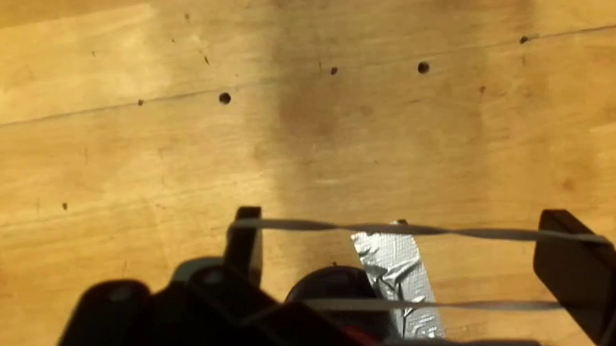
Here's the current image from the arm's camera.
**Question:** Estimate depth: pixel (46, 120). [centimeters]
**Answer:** 42.3

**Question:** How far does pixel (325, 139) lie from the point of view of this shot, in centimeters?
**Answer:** 41.8

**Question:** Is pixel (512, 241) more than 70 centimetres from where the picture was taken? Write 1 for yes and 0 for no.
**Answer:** 0

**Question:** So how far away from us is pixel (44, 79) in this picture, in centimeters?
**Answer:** 41.5

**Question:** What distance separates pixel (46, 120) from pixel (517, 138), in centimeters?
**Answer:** 38.2

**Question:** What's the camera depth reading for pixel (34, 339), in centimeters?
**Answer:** 46.9

